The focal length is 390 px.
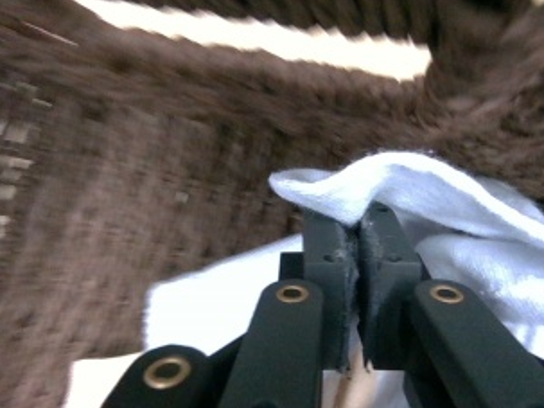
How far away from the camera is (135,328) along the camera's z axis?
0.168 meters

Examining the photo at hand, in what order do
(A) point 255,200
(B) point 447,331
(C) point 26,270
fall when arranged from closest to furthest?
1. (B) point 447,331
2. (A) point 255,200
3. (C) point 26,270

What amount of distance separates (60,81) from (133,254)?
0.258ft

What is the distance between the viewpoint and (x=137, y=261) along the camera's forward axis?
0.562 ft

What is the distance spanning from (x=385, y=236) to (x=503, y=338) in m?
0.033

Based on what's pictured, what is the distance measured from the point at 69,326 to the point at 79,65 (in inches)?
4.29

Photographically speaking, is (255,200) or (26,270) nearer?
(255,200)

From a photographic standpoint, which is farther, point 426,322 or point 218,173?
point 218,173

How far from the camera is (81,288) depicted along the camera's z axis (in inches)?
6.96

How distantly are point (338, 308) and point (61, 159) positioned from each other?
0.157m

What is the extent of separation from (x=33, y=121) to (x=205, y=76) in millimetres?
117

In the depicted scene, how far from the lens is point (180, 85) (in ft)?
0.420

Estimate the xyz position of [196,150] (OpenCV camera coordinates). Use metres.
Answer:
(-0.031, -0.023, 0.169)

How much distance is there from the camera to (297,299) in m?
0.070

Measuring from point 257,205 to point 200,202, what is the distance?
0.025 meters

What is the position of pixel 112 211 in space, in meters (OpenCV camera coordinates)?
(-0.069, 0.003, 0.177)

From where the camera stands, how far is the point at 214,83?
0.116 m

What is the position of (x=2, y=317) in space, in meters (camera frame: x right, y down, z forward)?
(-0.120, 0.051, 0.186)

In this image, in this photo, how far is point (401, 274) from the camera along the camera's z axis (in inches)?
2.98

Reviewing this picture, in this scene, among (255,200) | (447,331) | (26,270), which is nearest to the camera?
(447,331)

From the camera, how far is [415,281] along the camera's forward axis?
0.247 feet

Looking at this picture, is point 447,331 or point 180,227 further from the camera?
point 180,227

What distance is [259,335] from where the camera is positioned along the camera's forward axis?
6.2 cm
